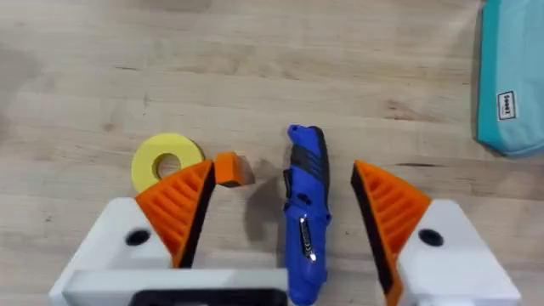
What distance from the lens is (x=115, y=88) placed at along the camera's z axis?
0.423 m

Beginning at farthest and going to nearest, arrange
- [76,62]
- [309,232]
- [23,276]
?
[76,62], [23,276], [309,232]

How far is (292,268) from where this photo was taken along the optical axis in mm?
341

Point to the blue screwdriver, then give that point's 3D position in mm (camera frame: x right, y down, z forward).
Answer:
[306,213], at (35, 73, 349)

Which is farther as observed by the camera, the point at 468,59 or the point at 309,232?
the point at 468,59

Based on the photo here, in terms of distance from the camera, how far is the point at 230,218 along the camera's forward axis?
1.281 ft

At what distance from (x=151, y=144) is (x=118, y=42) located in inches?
6.41

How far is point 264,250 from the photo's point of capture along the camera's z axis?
383 mm

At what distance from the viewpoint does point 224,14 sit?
44.1 cm

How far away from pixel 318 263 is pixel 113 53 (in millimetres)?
387

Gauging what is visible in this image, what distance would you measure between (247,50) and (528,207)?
414 millimetres

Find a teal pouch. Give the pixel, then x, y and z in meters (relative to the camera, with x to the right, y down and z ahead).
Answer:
(510, 77), at (0.278, -0.084, 0.368)

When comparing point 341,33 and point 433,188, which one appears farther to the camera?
point 341,33

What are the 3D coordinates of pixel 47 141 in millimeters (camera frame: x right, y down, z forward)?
(-302, -10, 411)

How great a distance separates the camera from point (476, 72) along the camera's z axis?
421 mm

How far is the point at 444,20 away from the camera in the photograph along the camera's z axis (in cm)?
43.5

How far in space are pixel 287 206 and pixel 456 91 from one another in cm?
27.5

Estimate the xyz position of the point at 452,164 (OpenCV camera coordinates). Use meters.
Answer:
(0.227, 0.020, 0.399)

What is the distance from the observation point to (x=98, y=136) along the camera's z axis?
41.1cm
